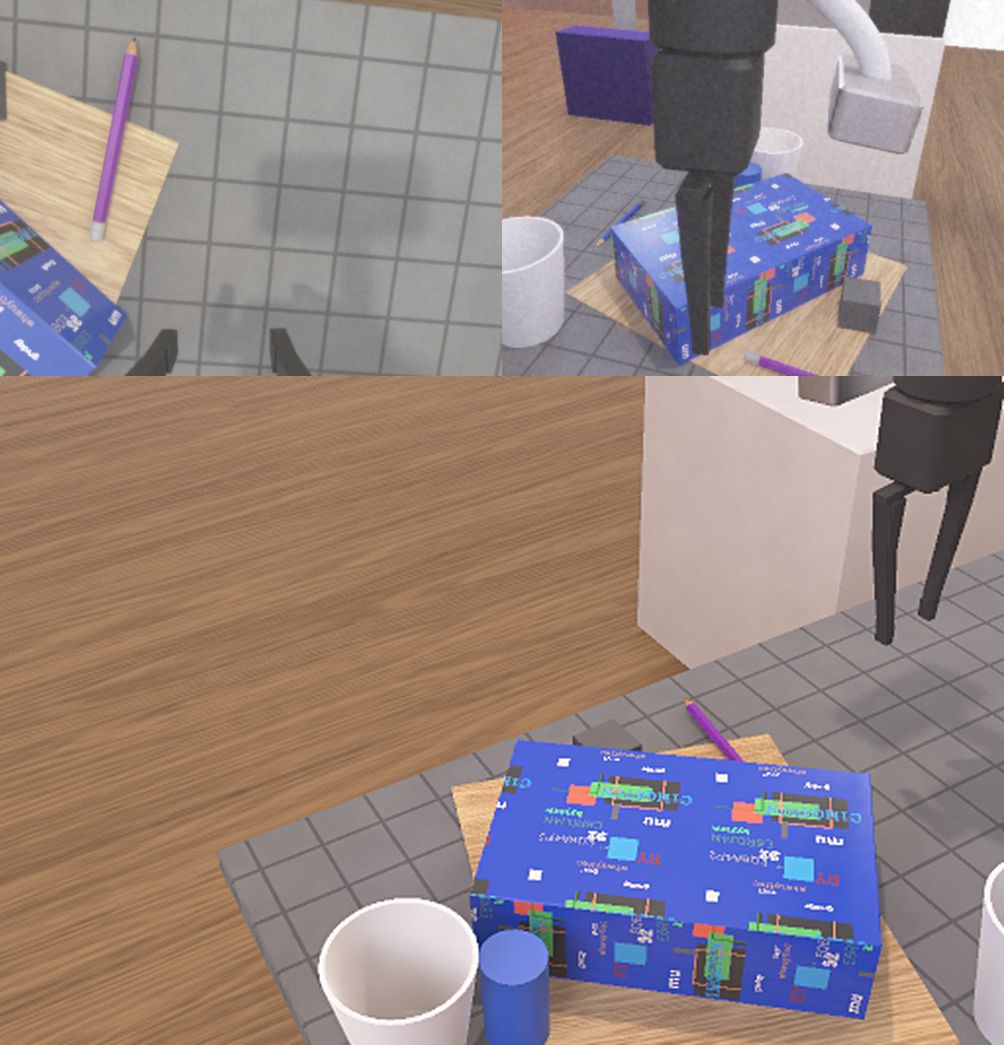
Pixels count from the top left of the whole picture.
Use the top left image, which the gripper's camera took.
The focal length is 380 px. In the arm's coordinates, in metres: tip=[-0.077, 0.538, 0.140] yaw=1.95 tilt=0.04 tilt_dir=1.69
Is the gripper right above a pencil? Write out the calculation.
Pencil: pixel (114, 142)
Spot straight below the gripper: (226, 252)
Gap right in the image ≈ -0.074 m
Gap up in the image ≈ 0.081 m
Image right, in the arm's axes = (cos(yaw), sin(yaw)) = (cos(1.95), sin(1.95)) = (-0.370, 0.929)
Image up, in the arm's axes = (-sin(yaw), cos(yaw)) = (-0.929, -0.370)
Move = gap right · image right + gap up · image up = -0.074 · (-0.370, 0.929) + 0.081 · (-0.929, -0.370) = (-0.048, -0.099) m
Goal = tip + move = (-0.077, 0.538) + (-0.048, -0.099) = (-0.125, 0.439) m
Distance to move = √((-0.048)² + (-0.099)²) = 0.110 m
Lined up (within 0.02 m)? 0.110 ≥ 0.02, so no
